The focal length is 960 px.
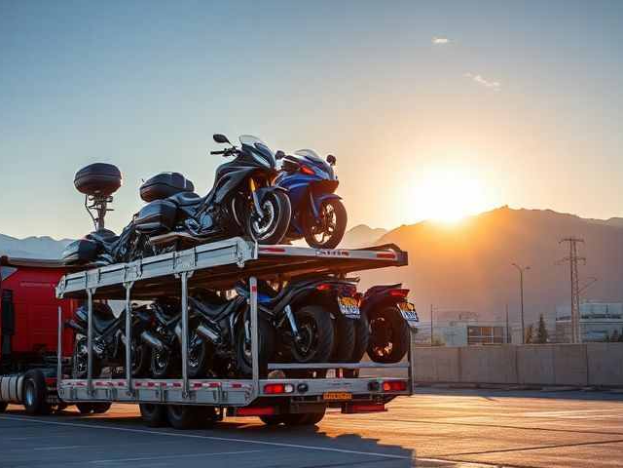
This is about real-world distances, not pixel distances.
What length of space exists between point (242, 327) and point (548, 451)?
4776 mm

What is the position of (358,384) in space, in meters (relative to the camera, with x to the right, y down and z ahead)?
(0.67, 2.15, 13.77)

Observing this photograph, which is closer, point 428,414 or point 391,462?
point 391,462

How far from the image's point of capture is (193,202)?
15541mm

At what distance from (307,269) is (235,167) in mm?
1912

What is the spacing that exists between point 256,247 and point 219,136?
2368 mm

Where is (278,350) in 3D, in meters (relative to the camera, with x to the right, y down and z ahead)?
(-0.47, 1.66, 13.77)

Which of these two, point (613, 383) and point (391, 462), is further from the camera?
point (613, 383)

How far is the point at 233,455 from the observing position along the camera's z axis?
1130cm

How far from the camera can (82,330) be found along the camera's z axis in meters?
18.5

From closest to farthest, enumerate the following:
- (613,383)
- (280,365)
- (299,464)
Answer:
(299,464), (280,365), (613,383)

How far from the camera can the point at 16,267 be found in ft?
70.7

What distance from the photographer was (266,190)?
13.8 m

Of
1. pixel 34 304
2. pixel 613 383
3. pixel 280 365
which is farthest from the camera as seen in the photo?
pixel 613 383

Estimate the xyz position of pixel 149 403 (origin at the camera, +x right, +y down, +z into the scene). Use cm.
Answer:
(-264, 275, 1565)

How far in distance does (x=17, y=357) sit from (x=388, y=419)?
29.7 feet

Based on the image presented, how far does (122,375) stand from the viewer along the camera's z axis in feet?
57.3

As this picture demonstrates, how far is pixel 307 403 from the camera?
13338 millimetres

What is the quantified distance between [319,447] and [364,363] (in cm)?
212

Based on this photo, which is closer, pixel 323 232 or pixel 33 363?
pixel 323 232

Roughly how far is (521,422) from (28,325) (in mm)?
11337

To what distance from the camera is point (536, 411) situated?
62.0 feet

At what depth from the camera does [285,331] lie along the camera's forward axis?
13.7 metres
